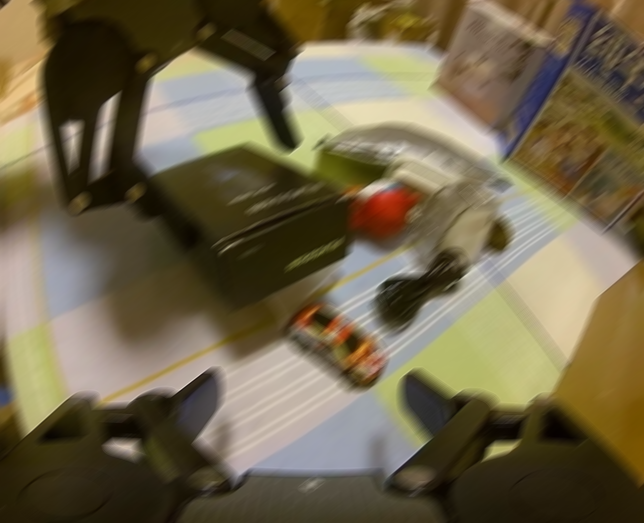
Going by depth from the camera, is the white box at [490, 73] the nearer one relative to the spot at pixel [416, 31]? Yes.
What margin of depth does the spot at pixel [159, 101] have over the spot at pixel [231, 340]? 0.147 m.
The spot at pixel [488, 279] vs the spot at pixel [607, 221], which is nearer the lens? The spot at pixel [488, 279].
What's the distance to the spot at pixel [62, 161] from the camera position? 0.110 m.
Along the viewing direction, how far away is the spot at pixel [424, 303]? 0.267 m.
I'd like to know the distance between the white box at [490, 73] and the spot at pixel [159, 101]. 0.468 m.
